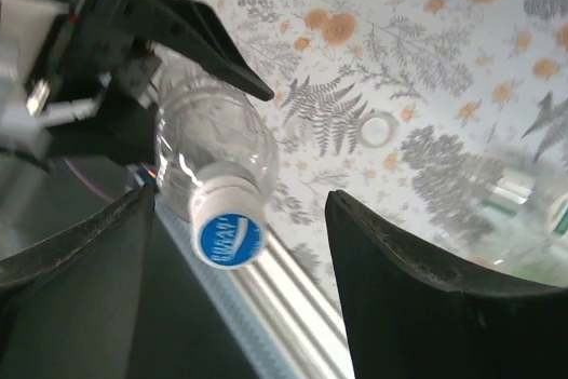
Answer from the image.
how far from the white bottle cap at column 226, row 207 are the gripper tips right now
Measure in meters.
~0.012 meters
